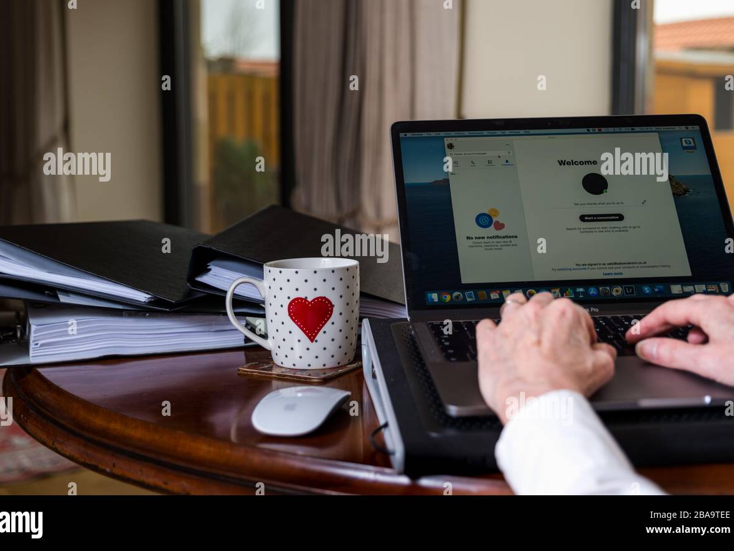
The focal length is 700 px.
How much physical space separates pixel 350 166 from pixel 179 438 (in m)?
2.48

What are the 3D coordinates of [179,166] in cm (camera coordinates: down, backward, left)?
(-65, -418, 112)

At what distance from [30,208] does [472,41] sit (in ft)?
9.49

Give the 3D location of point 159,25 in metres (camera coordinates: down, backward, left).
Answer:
(-1.48, -4.14, 1.23)

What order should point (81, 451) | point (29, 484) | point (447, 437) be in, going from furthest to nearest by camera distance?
point (29, 484)
point (81, 451)
point (447, 437)

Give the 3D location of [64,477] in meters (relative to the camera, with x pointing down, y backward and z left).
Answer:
(0.63, -2.19, 0.95)

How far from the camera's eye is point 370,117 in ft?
9.57

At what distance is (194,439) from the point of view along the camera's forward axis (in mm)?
609

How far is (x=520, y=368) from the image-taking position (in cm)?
56

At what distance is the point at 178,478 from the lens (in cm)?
60

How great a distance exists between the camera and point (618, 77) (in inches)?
92.7

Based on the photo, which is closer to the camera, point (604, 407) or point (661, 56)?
point (604, 407)

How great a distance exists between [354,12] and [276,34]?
640 mm

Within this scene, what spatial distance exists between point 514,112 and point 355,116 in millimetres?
745

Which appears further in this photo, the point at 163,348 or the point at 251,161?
the point at 251,161

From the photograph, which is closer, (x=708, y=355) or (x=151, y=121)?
(x=708, y=355)

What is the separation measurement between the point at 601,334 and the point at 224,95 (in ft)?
11.3

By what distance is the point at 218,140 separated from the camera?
393 cm

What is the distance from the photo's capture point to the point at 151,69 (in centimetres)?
420

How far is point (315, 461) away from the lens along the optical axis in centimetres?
56

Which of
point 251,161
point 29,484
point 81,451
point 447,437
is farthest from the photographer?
point 251,161

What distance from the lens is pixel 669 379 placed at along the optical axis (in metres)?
0.63

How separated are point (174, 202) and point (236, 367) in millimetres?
3553
